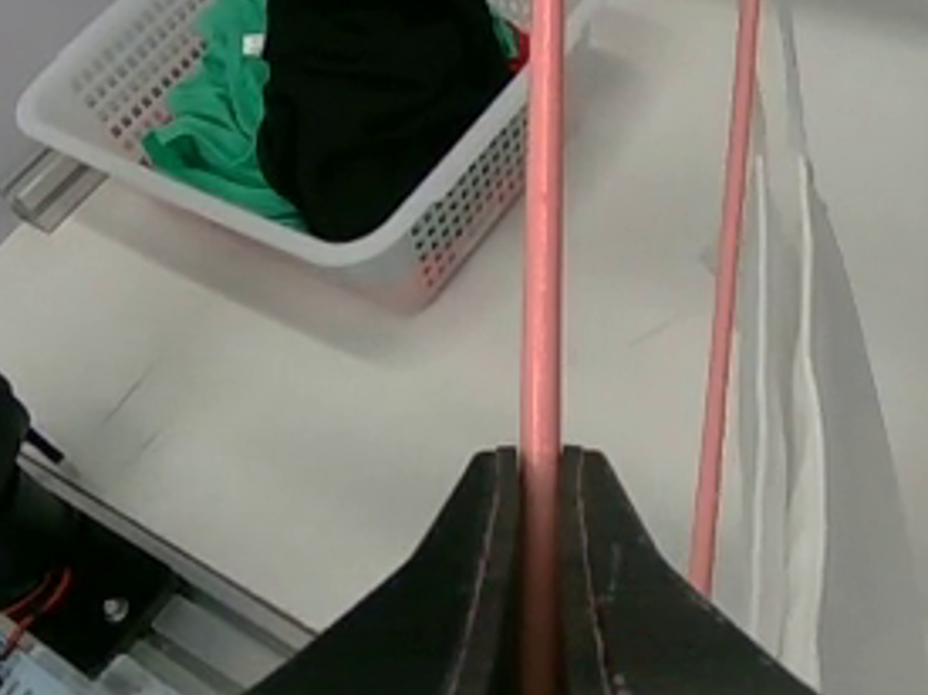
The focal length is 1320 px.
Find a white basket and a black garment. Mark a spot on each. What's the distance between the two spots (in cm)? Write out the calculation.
White basket: pixel (99, 99), depth ≈ 91.1 cm
Black garment: pixel (386, 69), depth ≈ 74.1 cm
Difference in the image plane ≈ 22.1 cm
Depth difference = 91.1 − 74.1 = 17.0 cm
Total distance = √(difference in the image plane² + depth difference²) = √(22.1² + 17.0²) = 27.9 cm
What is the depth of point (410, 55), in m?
0.746
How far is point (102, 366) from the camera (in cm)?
85.1
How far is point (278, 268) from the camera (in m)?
0.862
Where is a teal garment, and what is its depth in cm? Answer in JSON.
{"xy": [204, 150], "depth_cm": 79.4}
